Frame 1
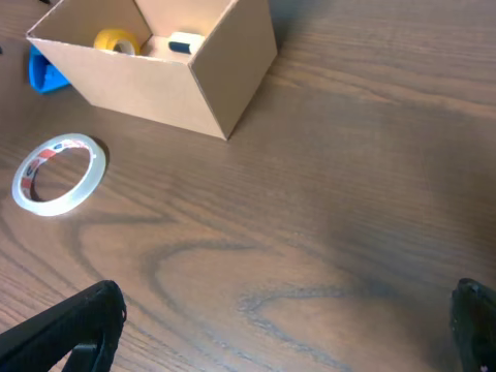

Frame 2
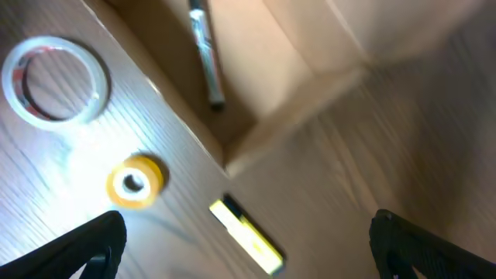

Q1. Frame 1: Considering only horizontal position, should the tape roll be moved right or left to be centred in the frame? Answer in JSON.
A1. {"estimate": "right"}

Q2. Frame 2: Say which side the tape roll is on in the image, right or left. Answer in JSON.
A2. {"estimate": "left"}

